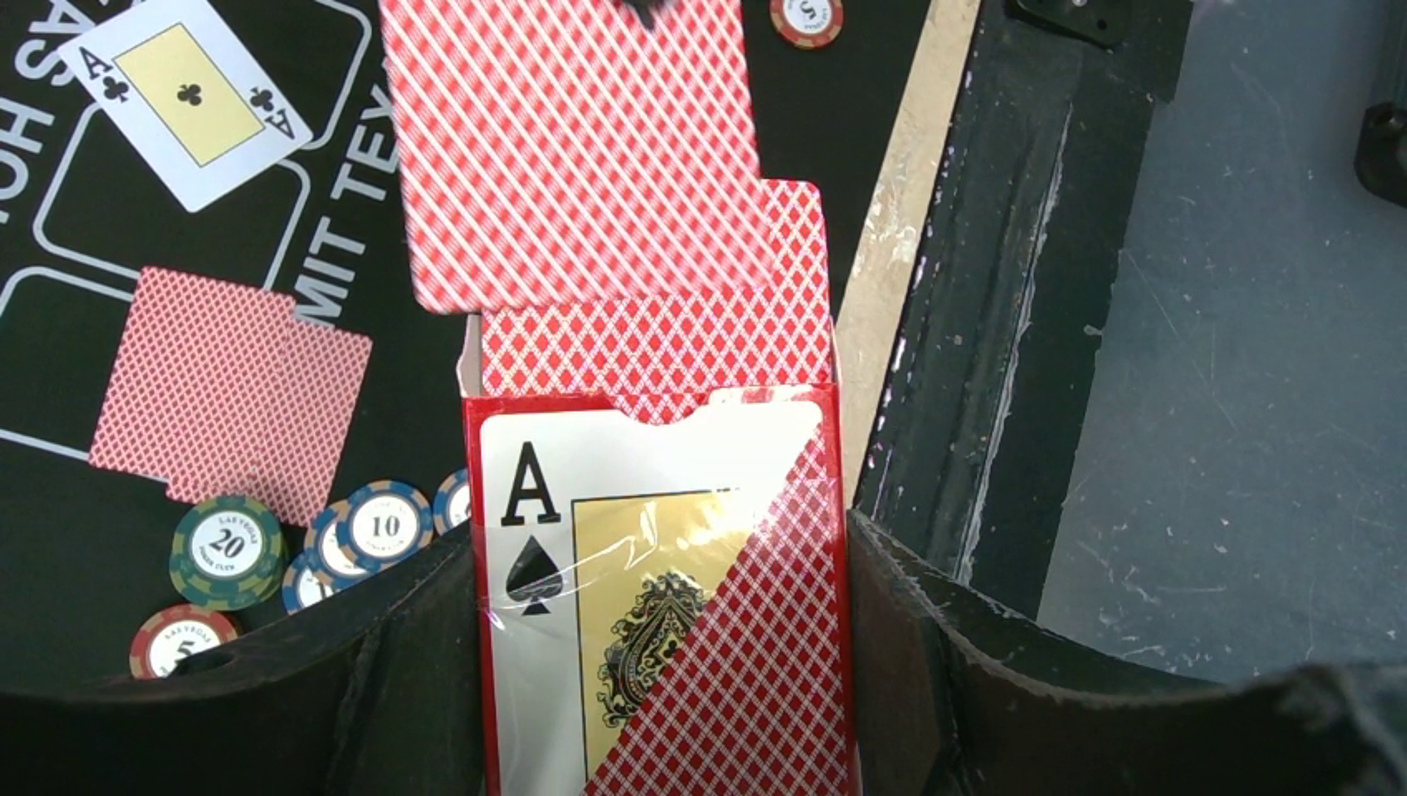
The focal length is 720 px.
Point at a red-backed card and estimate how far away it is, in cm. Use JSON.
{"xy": [578, 148], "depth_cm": 12.0}
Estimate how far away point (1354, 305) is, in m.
0.423
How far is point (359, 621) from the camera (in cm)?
8.1
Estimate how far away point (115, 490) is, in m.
0.296
